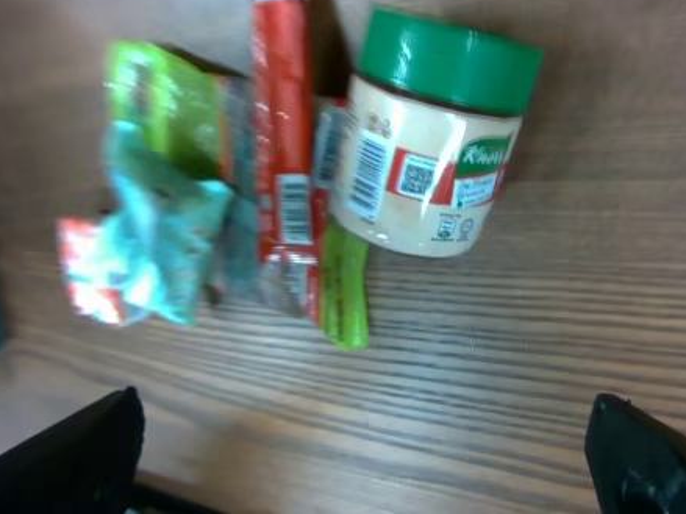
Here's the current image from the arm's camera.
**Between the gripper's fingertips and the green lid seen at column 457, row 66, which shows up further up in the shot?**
The green lid seen at column 457, row 66.

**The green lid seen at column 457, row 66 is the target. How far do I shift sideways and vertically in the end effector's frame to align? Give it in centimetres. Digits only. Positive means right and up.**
3.0, 5.2

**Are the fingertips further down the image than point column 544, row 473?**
No.

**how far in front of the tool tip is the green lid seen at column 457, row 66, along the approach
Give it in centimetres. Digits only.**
10.0

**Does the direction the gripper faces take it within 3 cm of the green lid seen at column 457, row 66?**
No.

